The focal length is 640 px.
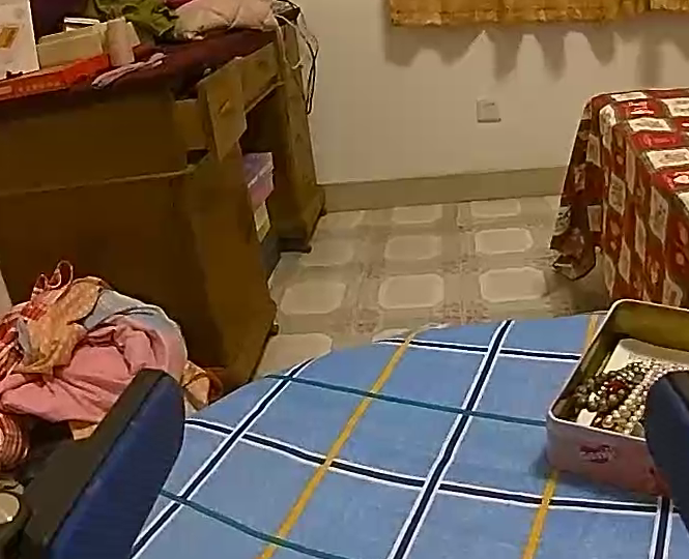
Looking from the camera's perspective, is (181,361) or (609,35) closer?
(181,361)

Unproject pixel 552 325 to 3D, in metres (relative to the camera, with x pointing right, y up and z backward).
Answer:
(0.187, -0.044, -0.556)

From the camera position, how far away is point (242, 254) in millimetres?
1527

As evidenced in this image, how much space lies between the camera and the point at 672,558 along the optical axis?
1.052ft

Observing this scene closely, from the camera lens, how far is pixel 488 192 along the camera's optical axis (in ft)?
7.76

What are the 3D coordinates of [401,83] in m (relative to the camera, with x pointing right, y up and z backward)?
(0.201, 0.708, -2.228)

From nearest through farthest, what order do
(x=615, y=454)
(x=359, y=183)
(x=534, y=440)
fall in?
(x=615, y=454) → (x=534, y=440) → (x=359, y=183)

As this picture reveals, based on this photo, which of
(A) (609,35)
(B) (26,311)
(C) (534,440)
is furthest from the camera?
(A) (609,35)

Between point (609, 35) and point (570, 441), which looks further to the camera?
point (609, 35)

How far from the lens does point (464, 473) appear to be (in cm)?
42.8

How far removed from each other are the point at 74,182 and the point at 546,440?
114.3cm

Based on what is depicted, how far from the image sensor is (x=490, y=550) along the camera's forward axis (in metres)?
0.37

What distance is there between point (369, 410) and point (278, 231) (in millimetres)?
1709

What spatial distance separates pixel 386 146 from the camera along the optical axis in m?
2.36

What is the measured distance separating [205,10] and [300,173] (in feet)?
2.41

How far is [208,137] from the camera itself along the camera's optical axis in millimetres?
1237

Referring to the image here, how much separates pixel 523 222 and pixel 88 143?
1487 mm

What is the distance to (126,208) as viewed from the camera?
1.28 metres

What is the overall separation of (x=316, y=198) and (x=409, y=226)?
360 mm

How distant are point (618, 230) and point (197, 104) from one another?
2.832ft

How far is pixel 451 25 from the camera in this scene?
6.714 feet

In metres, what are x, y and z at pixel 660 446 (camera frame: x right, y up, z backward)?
(0.054, -0.031, -0.100)

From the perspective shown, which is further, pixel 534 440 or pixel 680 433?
pixel 534 440
